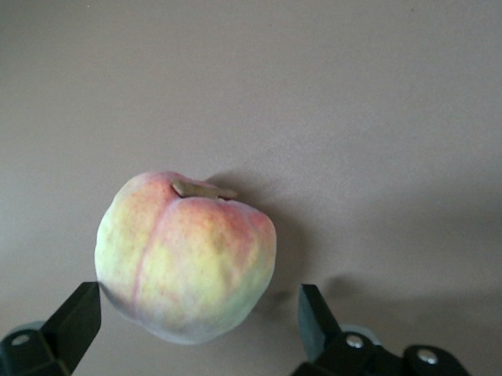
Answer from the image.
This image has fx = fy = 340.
The range from the camera to the pale yellow-pink peach seen at (x=186, y=255) is 0.124 meters.
Relative to where the jaws point in the wrist view, the pale yellow-pink peach seen at (x=186, y=255) is 0.032 meters up.
